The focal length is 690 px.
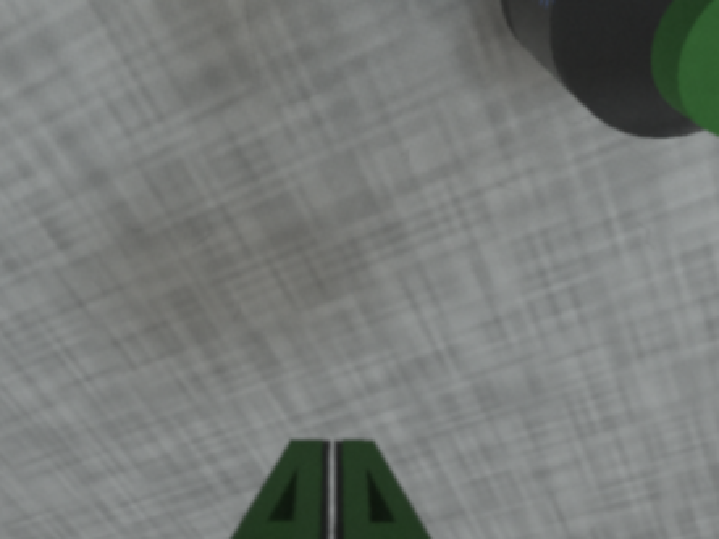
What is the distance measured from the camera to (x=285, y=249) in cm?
27.2

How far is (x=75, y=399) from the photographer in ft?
1.016

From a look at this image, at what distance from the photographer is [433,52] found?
236mm

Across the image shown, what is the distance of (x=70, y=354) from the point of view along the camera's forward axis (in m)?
0.298

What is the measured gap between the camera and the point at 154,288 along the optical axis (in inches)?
11.06

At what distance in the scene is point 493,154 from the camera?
25.3 centimetres

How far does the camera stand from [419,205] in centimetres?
26.3

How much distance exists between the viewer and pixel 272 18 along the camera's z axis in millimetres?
230

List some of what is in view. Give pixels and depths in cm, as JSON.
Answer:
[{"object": "bottle", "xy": [682, 10], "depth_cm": 12.6}]
